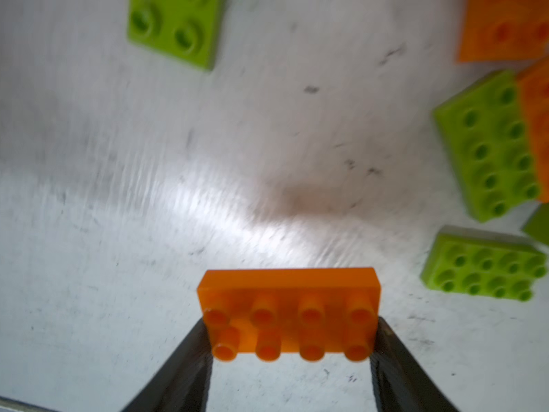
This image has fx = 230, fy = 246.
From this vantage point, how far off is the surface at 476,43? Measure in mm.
99 millimeters
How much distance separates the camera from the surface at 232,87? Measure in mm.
116 millimeters
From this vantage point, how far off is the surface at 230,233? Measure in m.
0.143 meters
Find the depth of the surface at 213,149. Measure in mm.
126 millimeters
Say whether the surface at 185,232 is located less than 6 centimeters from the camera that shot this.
no
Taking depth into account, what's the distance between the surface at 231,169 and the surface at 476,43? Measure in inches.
5.1 inches
